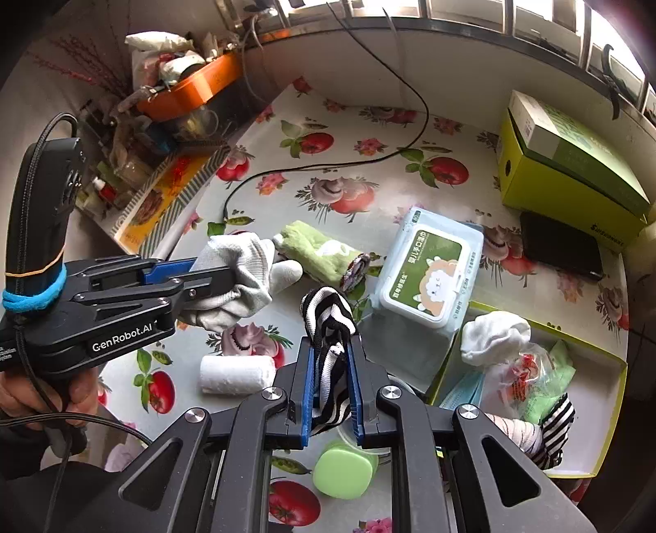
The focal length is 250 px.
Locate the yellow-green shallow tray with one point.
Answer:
(606, 413)

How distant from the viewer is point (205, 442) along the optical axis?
59 mm

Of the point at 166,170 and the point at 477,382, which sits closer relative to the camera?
the point at 477,382

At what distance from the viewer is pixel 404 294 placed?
8.31 inches

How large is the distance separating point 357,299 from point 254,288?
14.5 centimetres

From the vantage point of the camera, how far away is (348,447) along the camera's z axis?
17.8cm

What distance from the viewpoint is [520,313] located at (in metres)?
0.234

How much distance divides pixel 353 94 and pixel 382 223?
338 mm

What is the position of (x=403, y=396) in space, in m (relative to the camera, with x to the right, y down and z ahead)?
(0.026, 0.040, 0.077)

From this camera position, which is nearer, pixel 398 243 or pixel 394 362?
pixel 394 362

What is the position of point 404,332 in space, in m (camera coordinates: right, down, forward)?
(0.067, 0.048, 0.211)

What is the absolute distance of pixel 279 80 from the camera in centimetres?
45.0

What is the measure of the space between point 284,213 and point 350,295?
16.9 centimetres

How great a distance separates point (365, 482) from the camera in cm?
15.6

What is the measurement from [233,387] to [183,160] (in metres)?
0.587

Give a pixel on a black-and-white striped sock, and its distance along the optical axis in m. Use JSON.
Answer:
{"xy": [328, 328], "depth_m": 0.122}

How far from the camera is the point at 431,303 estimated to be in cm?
20.2

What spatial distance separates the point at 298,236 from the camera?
11.66 inches

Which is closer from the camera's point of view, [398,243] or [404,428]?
[404,428]
